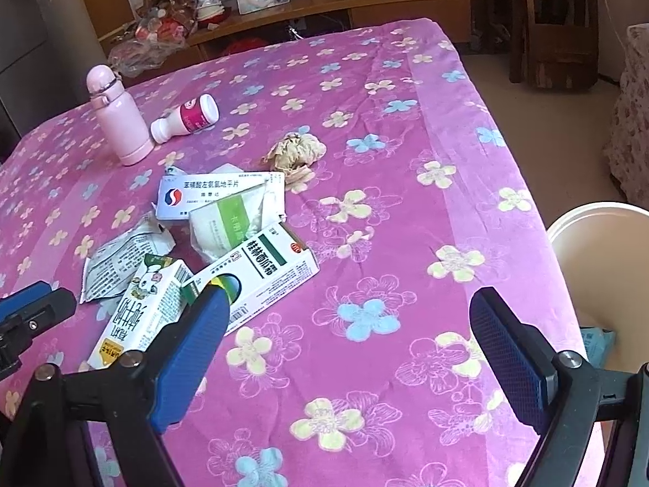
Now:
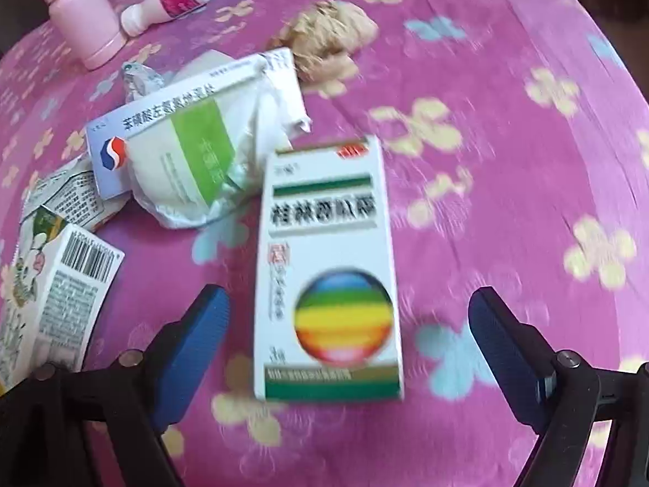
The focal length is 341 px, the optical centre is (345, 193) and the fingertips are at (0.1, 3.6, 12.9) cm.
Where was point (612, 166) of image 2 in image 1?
[471, 214]
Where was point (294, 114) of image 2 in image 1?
[281, 207]
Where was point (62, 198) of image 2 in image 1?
[126, 250]
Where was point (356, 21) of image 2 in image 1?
[312, 146]
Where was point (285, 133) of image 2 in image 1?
[277, 216]
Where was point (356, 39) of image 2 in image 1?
[312, 156]
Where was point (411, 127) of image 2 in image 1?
[342, 207]
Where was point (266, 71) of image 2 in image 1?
[268, 182]
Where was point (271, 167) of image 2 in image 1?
[266, 231]
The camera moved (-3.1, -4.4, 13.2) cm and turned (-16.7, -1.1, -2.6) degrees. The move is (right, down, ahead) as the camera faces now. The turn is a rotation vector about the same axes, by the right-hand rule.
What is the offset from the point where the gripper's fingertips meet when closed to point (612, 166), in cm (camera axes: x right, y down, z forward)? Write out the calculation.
In image 1: (471, 214)
Lens distortion: too large to triangulate
Estimated depth ≈ 14.6 cm
Right of the camera ≈ 14.8 cm
Down from the camera ≈ -1.5 cm
Offset = (right, down, depth) - fingertips = (14.8, -1.5, 14.6) - (0.1, 3.6, 12.9) = (14.7, -5.1, 1.7) cm
Between the fingers? no
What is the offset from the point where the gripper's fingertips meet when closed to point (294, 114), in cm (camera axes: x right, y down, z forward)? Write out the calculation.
In image 1: (281, 207)
Lens distortion: too large to triangulate
Estimated depth ≈ 16.9 cm
Right of the camera = (x - centre x) × depth / focal length = (294 - 345) × 16.9 / 341 = -2.5 cm
Down from the camera = (y - centre y) × depth / focal length = (114 - 193) × 16.9 / 341 = -3.9 cm
Offset = (right, down, depth) - fingertips = (-2.5, -3.9, 16.9) - (0.1, 3.6, 12.9) = (-2.6, -7.5, 4.0) cm
Between the fingers? no
